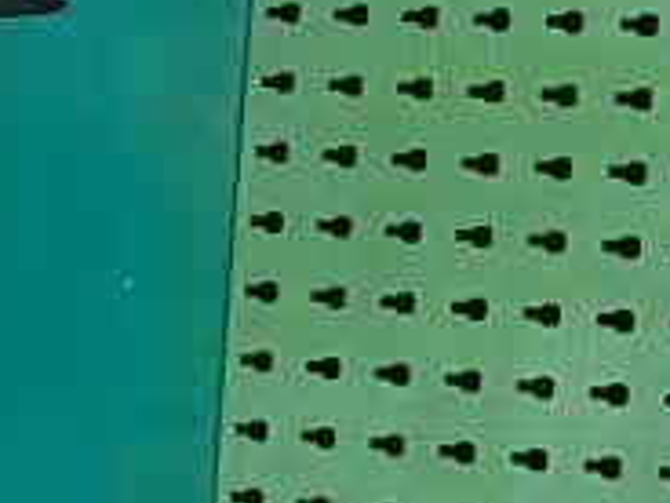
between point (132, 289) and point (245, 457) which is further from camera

Point (245, 457).

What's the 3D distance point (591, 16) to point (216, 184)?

~341 millimeters.

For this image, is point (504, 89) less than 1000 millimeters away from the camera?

Yes.

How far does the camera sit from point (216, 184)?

~675 millimeters.

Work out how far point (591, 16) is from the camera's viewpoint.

~645 millimeters.

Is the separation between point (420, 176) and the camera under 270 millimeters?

No.

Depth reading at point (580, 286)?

~631 millimeters.

